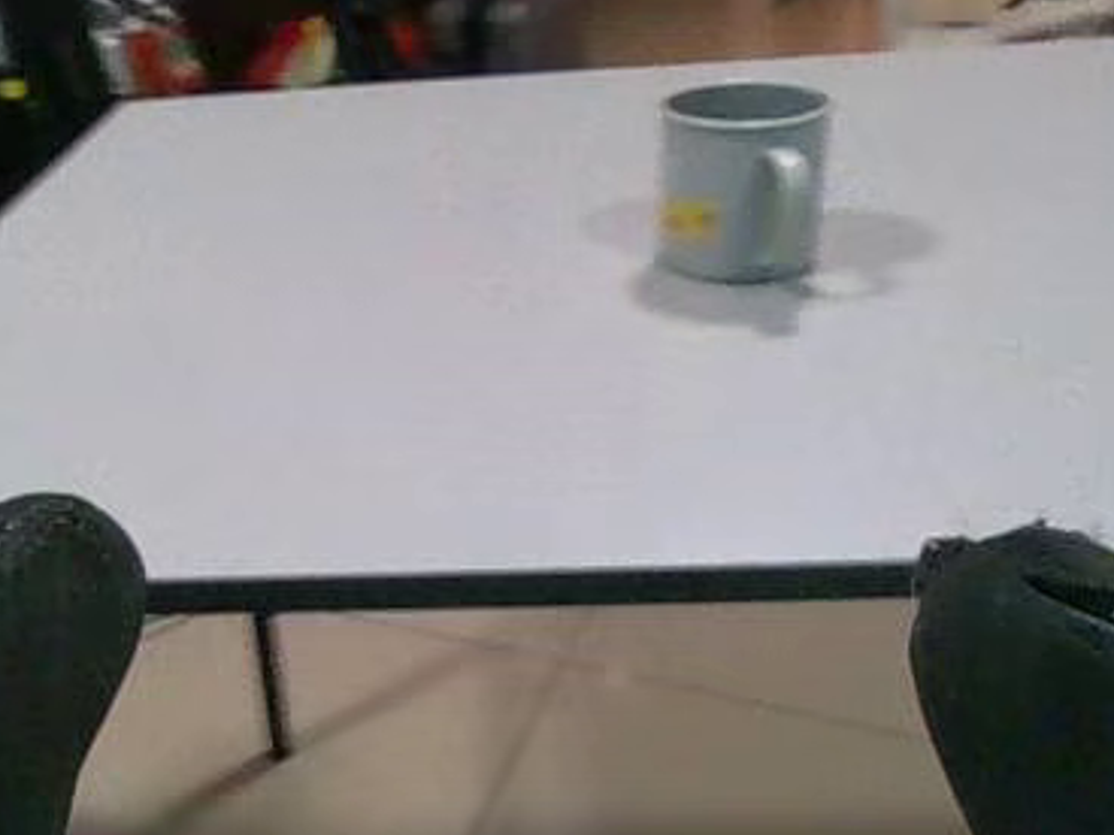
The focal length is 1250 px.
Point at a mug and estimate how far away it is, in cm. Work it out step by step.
Location: (749, 180)
Endpoints: (661, 179), (822, 186)
Size in the image = √((822 − 661)² + (186 − 179)²) = 161 px
Actual size ≈ 6.6 cm
Distance = focal length × actual size / size in the image = 1250 × 6.6 / 161 = 51.2 cm
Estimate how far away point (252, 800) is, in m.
1.098
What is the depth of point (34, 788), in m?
0.080
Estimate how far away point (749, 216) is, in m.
0.507
